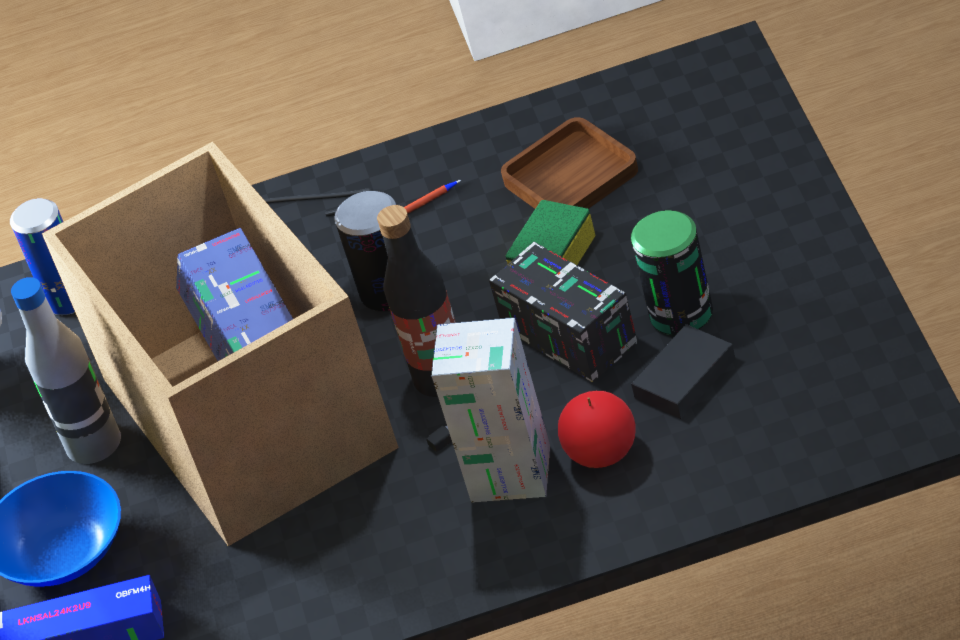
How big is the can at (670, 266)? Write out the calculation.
Real span ≈ 12.1 cm
Edge pixels: (658, 212), (684, 325)
Span in the image = √((684 - 658)² + (325 - 212)²) = 116 px
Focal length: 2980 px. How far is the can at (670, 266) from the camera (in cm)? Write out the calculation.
Depth = focal length · real span / span in the image = 2980 · 12.1 / 116 = 310.8 cm
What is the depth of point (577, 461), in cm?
293.1
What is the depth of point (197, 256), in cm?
301.0
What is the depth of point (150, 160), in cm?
447.5
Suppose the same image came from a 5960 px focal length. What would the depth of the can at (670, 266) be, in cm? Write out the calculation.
Depth = focal length · real span / span in the image = 5960 · 12.1 / 116 = 621.7 cm
